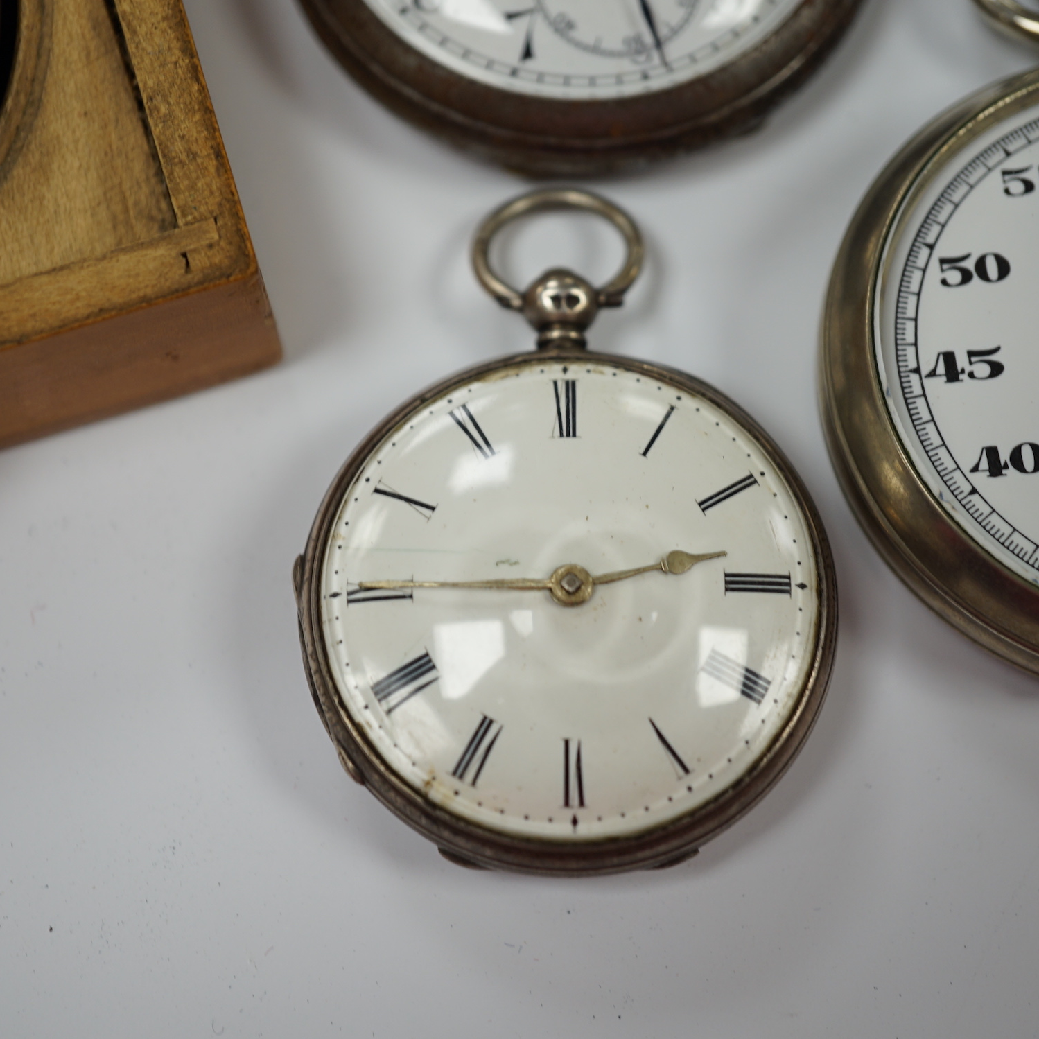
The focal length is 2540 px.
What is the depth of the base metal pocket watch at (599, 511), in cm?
22.0
